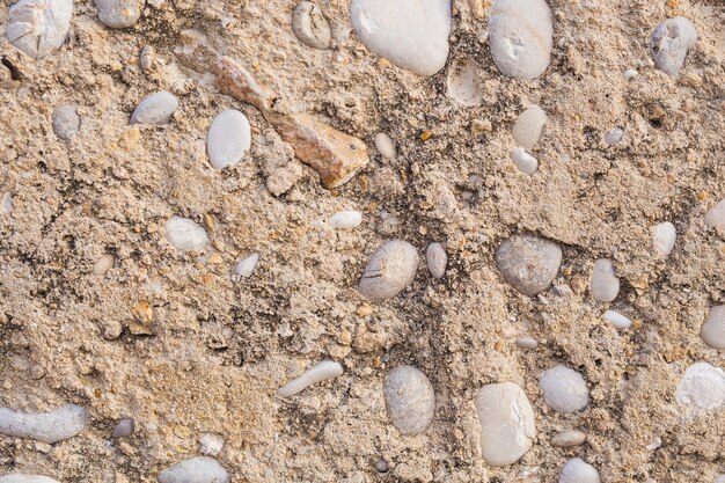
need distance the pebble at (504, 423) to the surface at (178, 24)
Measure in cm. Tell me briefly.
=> The straight-line distance between the pebble at (504, 423) and the surface at (178, 24) is 21.7 centimeters.
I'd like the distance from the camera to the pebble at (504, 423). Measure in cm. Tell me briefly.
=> The distance between the lens and the pebble at (504, 423) is 48.0 centimeters.
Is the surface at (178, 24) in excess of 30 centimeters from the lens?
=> Yep.
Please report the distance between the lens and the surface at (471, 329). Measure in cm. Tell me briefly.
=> Relative to the camera, the surface at (471, 329) sits at a depth of 48.3 centimeters.
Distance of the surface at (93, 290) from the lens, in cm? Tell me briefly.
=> The estimated depth of the surface at (93, 290) from the camera is 46.1 centimeters.
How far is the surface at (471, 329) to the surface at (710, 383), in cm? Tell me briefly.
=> A string stretched from the surface at (471, 329) to the surface at (710, 383) would measure 10.7 centimeters.
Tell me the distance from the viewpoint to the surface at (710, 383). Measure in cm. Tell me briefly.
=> Seen from the camera, the surface at (710, 383) lies at a depth of 48.9 centimeters.
